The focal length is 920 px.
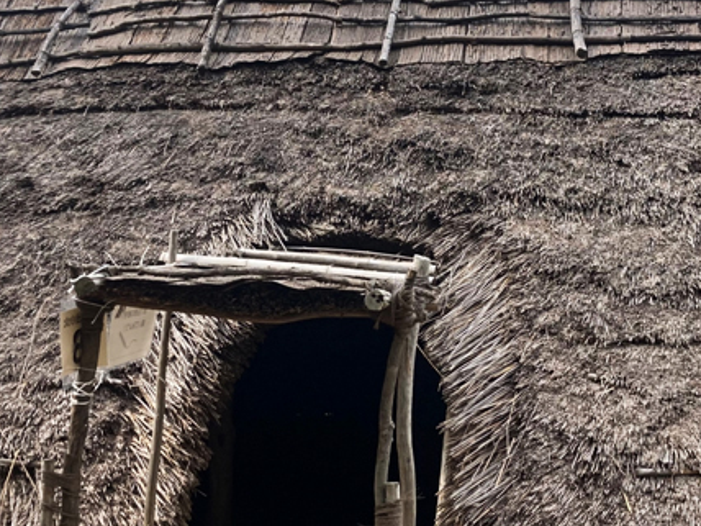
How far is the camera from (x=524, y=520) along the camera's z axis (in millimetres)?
5037

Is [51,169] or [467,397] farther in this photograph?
[51,169]

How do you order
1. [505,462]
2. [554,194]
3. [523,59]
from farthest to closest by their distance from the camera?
[523,59], [554,194], [505,462]

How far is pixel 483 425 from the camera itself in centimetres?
544

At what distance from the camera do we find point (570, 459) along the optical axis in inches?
204

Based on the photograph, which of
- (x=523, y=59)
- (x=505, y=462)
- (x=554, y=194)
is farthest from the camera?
(x=523, y=59)

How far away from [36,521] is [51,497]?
111 centimetres

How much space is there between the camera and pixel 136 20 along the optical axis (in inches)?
347

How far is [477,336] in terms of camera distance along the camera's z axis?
5782mm

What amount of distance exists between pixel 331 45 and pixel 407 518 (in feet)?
16.4

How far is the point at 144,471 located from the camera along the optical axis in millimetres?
5497

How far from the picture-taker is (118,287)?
14.2 ft

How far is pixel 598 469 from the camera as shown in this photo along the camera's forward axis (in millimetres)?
5139

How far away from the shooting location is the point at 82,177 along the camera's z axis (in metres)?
7.39

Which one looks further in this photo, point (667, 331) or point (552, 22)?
point (552, 22)

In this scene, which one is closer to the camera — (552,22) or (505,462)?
(505,462)

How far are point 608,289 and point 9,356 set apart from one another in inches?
156

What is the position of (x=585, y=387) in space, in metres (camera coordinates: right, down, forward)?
(1.43, 0.76, 5.45)

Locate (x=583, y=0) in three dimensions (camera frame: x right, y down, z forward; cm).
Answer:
(207, -231, 810)

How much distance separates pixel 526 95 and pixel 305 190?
2.03 metres

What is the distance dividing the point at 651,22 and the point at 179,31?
4.22 metres

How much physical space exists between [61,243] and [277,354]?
372cm

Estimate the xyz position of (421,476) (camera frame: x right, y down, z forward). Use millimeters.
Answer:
(752, 2233, 9487)
